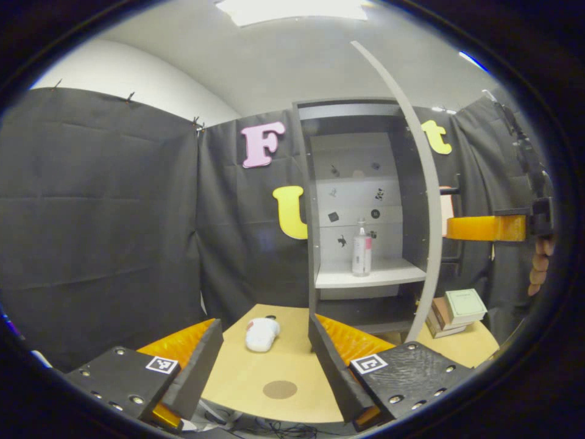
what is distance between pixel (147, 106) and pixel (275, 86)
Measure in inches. 84.2 inches
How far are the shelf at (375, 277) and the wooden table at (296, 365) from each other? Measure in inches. 17.9 inches
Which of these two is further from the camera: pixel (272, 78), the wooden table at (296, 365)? pixel (272, 78)
